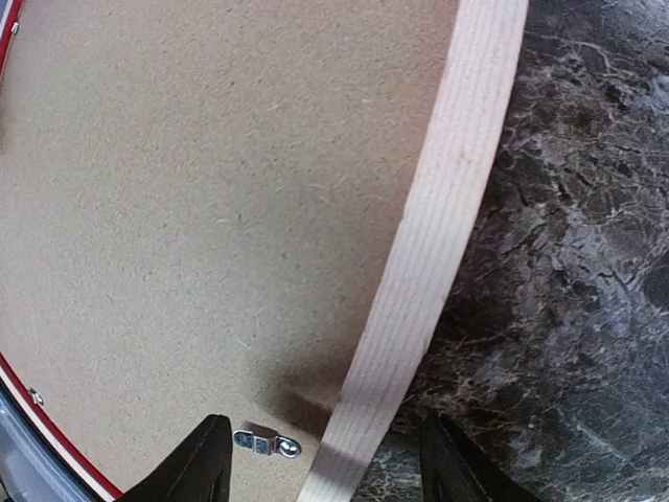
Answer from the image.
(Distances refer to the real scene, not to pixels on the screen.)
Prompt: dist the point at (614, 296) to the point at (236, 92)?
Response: about 12.5 cm

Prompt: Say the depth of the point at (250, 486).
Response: about 12.1 cm

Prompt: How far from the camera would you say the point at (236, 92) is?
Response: about 9.9 cm

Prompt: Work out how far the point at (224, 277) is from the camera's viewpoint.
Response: about 10.9 cm

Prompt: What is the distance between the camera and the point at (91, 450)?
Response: about 16.7 cm

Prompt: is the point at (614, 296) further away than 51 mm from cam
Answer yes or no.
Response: yes

